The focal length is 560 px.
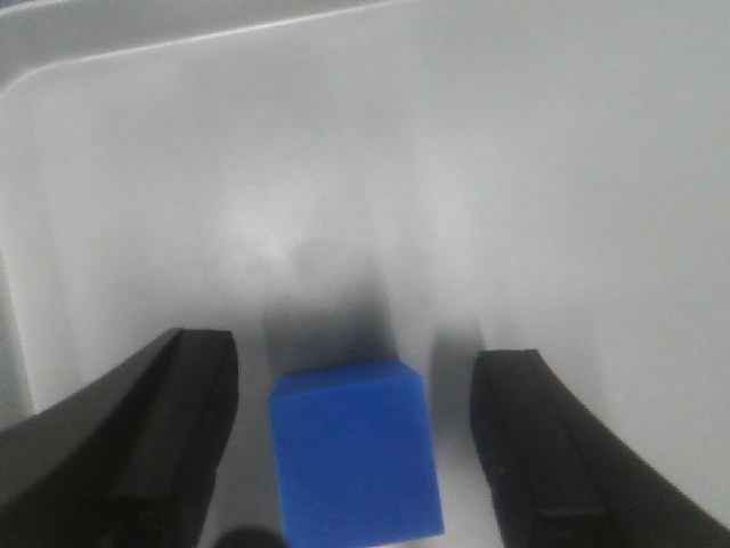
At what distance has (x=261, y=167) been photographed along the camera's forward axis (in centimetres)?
15.7

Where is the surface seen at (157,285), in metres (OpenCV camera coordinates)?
(-0.051, 0.010, 0.154)

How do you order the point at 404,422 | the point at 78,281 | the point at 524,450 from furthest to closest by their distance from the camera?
1. the point at 78,281
2. the point at 404,422
3. the point at 524,450

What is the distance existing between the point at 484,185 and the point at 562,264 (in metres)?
0.032

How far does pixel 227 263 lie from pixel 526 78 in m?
0.099

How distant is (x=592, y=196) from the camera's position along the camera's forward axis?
161mm

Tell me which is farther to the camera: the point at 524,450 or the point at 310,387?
the point at 310,387

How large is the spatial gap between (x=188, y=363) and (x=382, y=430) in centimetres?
4.6

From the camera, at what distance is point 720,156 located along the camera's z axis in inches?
6.31

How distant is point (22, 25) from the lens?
0.151 meters

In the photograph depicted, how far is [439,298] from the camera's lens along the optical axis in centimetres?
15.8

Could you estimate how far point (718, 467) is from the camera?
0.160m

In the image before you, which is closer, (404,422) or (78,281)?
(404,422)

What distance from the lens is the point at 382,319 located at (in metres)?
0.156

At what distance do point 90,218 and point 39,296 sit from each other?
2.5 cm

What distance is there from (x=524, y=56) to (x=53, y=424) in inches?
5.70

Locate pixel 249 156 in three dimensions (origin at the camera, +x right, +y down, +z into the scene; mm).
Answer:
(-27, -26, 157)

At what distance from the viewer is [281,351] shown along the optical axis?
0.153 m

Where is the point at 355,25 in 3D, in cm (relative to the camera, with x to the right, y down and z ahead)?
(0.3, -6.3, 15.9)

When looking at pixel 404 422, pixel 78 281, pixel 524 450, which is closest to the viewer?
pixel 524 450

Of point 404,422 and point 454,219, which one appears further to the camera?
point 454,219

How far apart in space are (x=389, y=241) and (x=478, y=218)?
0.088ft

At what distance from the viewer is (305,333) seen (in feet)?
0.506
